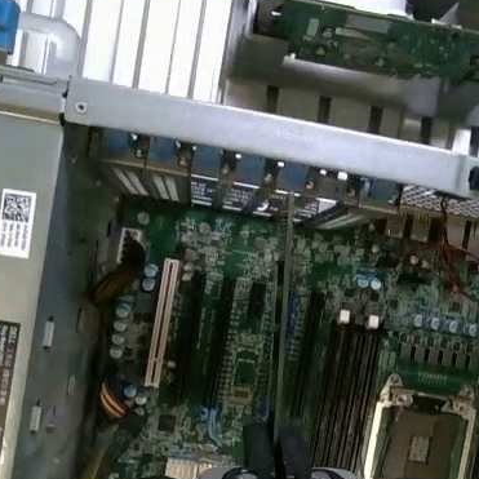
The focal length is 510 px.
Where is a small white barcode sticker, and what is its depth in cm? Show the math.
Location: (20, 224)
Opposite edges: (11, 256), (19, 190)
Apparent size = √((19 − 11)² + (256 − 190)²) = 66 px
Actual size ≈ 2.6 cm
Depth = focal length × actual size / apparent size = 510 × 2.6 / 66 = 20.1 cm
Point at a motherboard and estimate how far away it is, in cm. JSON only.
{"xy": [207, 247], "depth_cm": 35.3}
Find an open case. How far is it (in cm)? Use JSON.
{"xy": [336, 140], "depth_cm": 20.2}
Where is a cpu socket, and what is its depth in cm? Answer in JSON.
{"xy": [426, 444], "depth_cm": 37.0}
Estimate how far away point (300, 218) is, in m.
0.335
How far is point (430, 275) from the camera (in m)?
0.366
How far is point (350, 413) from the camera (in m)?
0.363
